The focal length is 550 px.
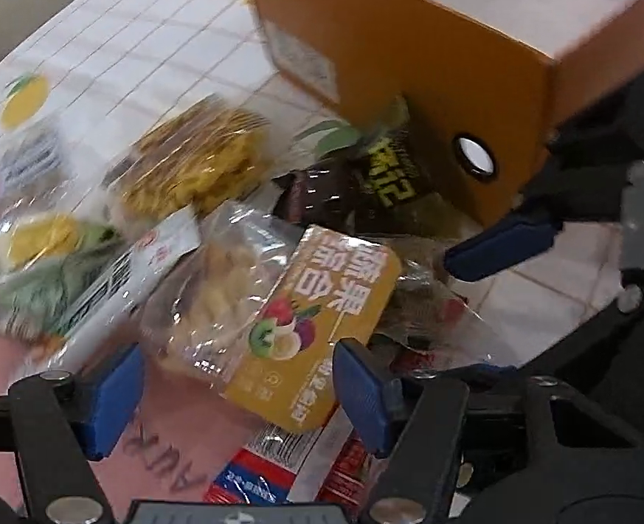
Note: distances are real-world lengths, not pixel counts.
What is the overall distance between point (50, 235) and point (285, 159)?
0.463ft

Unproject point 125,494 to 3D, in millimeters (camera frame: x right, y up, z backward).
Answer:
(-86, -107, -224)

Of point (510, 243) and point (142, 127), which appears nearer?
point (510, 243)

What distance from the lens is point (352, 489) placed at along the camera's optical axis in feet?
0.659

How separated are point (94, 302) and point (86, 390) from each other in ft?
0.476

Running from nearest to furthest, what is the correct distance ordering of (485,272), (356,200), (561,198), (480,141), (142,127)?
1. (561,198)
2. (485,272)
3. (480,141)
4. (356,200)
5. (142,127)

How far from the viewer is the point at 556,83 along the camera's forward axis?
0.179 meters

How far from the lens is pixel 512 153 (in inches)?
8.63

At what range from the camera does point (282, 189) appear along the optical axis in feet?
0.972

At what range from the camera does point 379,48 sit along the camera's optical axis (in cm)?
24.7

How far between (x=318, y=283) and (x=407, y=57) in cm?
11.6

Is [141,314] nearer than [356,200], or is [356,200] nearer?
[141,314]

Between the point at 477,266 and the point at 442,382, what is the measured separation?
0.370 ft

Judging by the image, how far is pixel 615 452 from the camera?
72 millimetres

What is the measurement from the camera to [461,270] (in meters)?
0.215

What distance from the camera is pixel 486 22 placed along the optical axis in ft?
1.199

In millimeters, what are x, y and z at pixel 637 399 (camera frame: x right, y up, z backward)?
(67, -29, -99)

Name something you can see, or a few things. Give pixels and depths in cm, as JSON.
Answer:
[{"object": "yellow dried-fruit bag", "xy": [295, 319], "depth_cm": 18.1}]
